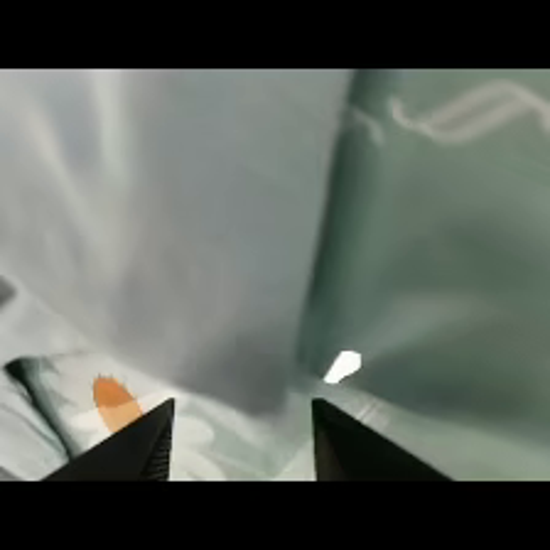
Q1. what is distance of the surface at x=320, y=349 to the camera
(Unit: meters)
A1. About 0.174 m

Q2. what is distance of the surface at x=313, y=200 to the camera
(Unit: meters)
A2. About 0.150 m

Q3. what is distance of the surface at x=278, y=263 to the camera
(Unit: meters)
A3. About 0.169 m

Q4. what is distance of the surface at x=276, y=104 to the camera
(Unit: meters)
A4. About 0.144 m

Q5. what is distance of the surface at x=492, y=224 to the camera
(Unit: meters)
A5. About 0.122 m

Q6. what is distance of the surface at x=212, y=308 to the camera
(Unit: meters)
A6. About 0.199 m

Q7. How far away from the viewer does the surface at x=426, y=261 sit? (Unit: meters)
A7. About 0.137 m

